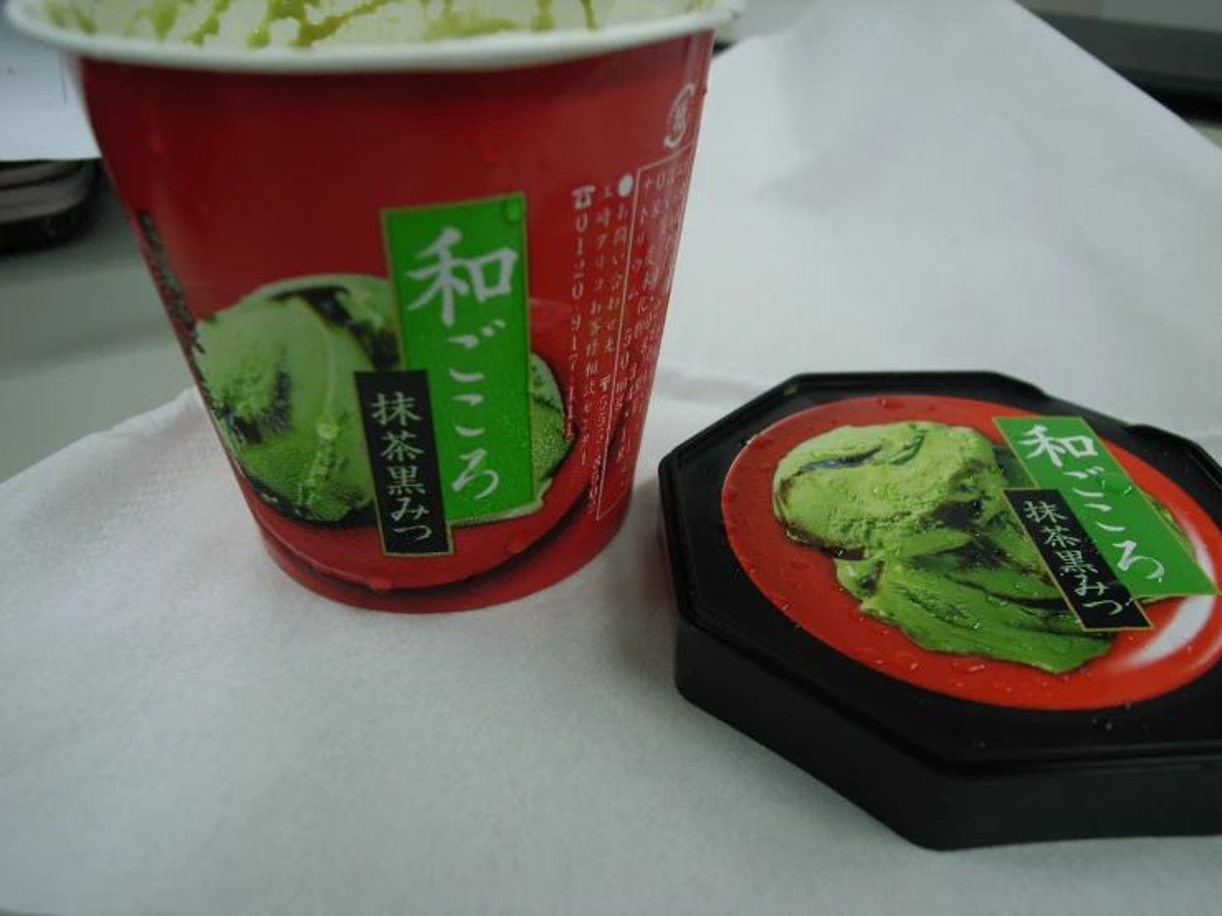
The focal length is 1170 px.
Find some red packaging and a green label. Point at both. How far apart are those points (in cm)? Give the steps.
Red packaging: at (415, 300), depth: about 12.4 cm
Green label: at (468, 343), depth: about 12.9 cm
Gap in the image plane: about 0.6 cm
Depth gap = 12.9 - 12.4 = 0.5 cm
Distance = sqrt(gap in the image plane^2 + depth gap^2) = sqrt(0.6^2 + 0.5^2) = 0.8 cm
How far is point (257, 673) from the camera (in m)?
0.146
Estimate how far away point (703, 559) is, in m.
0.146
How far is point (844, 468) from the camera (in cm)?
16.4
